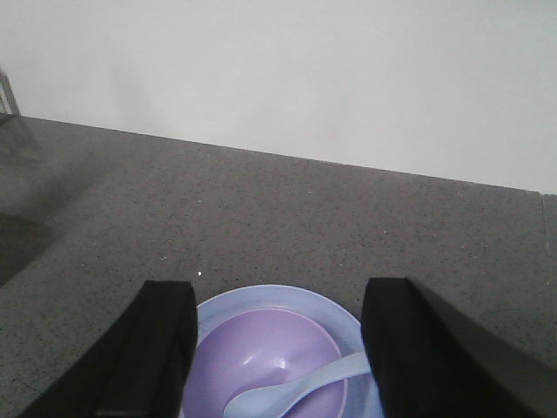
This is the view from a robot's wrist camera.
I need to know which is nearer the camera, the point at <94, 199> or the point at <502, 243>.
The point at <502, 243>.
Identify the one closer to the camera: the point at <379, 80> or the point at <278, 278>.
The point at <278, 278>.
Give the depth of the point at <389, 371> relative to the camera. I need it in m.
0.092 m.
How far back from the lens is the point at <493, 330>, in m?
0.424 m.
How far back from the lens is the point at <92, 303>, in m?
0.497 m.
So how far is the point at <389, 371> from the point at <502, 243>, in m?
0.491 m.
